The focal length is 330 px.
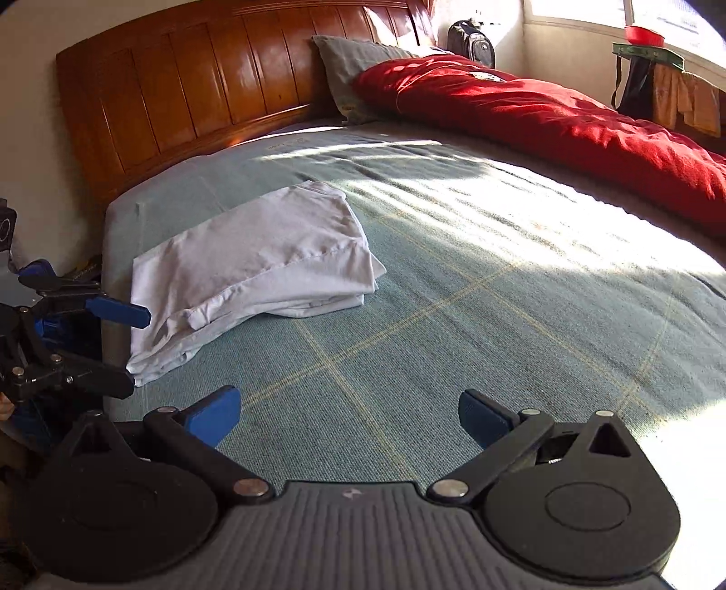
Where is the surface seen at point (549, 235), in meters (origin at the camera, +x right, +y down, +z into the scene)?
(0.222, -0.087, 0.330)

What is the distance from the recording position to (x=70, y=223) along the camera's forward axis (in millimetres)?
807

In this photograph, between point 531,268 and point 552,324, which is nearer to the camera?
point 552,324

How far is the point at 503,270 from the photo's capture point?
0.289m

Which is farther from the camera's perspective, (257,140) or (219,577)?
(257,140)

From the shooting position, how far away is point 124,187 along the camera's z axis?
783 millimetres

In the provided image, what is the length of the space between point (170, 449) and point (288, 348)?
0.572ft

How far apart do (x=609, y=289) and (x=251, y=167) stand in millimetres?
641

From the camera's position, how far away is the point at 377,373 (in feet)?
0.725

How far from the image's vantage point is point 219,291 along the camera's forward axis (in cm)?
27.3

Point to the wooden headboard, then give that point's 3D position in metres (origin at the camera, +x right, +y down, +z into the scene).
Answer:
[204, 86], at (-0.440, -0.677, 0.784)

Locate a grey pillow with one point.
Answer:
[359,64]

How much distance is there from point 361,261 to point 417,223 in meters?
0.120

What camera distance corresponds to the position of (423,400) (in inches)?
7.94

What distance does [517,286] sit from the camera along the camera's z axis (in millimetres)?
271

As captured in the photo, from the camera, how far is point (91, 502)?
4.2 cm

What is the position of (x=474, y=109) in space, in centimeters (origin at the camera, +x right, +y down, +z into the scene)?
(26.8, -44.4, 61.2)

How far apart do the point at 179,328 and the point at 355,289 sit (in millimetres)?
142

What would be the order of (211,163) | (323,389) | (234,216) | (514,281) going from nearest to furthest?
1. (323,389)
2. (514,281)
3. (234,216)
4. (211,163)
